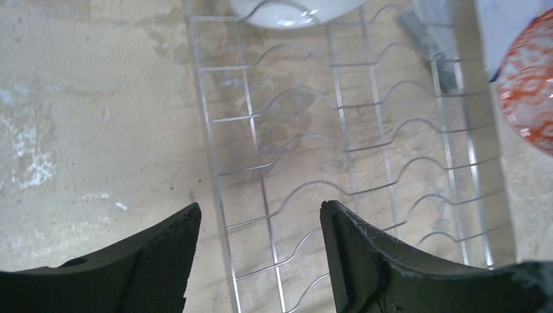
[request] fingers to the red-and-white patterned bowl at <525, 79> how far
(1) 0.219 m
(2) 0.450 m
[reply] (1)
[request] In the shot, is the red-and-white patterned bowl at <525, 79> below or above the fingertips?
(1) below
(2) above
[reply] (2)
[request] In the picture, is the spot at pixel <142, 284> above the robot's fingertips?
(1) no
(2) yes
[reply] (1)
